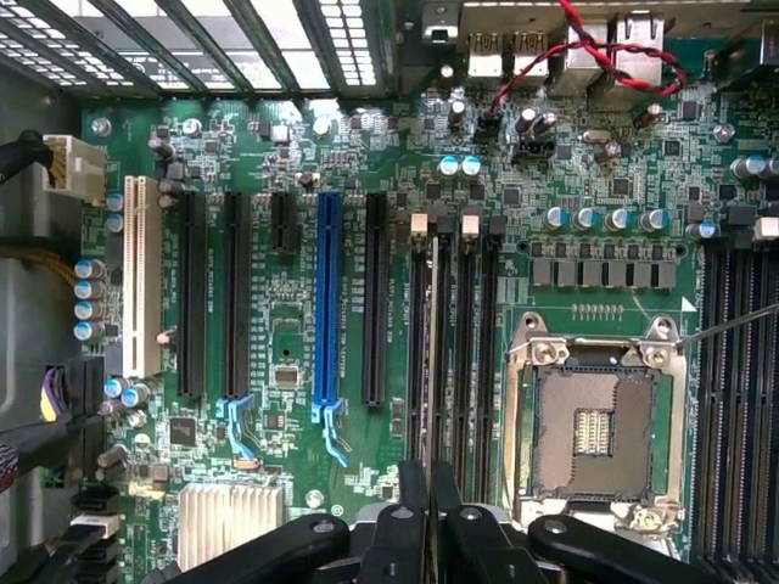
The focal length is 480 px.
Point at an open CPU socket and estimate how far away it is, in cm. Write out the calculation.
Position in the image: (595, 425)
Edges: (505, 430), (685, 435)
Apparent span = sqrt((685 - 505)^2 + (435 - 430)^2) = 180 px
Real span ≈ 7.7 cm
Depth = focal length * real span / apparent span = 480 * 7.7 / 180 = 20.5 cm
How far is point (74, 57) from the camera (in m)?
0.18
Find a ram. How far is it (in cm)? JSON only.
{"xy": [433, 340], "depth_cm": 20.5}
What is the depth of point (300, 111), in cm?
21.1
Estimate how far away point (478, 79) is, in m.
0.19
